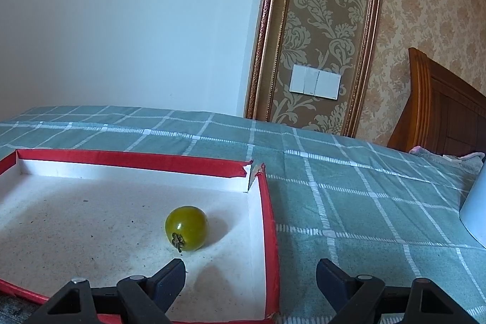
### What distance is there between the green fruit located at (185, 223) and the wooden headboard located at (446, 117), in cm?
119.2 cm

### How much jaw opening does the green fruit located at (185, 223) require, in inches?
Approximately 1.3 in.

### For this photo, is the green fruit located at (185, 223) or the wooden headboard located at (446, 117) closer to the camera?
The green fruit is in front.

